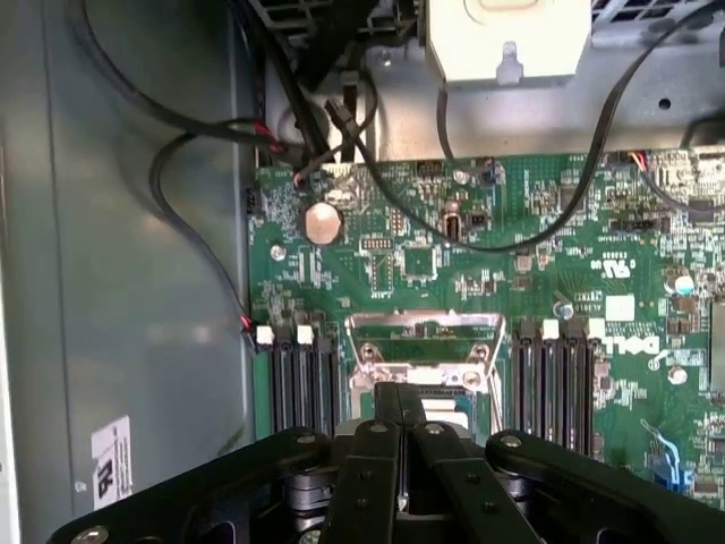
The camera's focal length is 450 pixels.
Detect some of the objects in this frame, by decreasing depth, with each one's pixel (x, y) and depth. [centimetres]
- black cable: [366, 78]; 23.6 cm
- black memory slot: [300, 413]; 23.5 cm
- black memory slot: [281, 358]; 23.4 cm
- black memory slot: [315, 387]; 23.3 cm
- black memory slot: [329, 384]; 23.2 cm
- black memory slot: [517, 389]; 22.0 cm
- black cable: [248, 22]; 22.0 cm
- black memory slot: [537, 393]; 21.9 cm
- black memory slot: [528, 362]; 21.8 cm
- black memory slot: [560, 376]; 21.6 cm
- black memory slot: [548, 357]; 21.5 cm
- black memory slot: [583, 402]; 21.4 cm
- black memory slot: [576, 362]; 21.4 cm
- black memory slot: [587, 379]; 21.3 cm
- green motherboard: [600, 336]; 19.9 cm
- black cable: [647, 177]; 19.4 cm
- black cable: [188, 122]; 14.6 cm

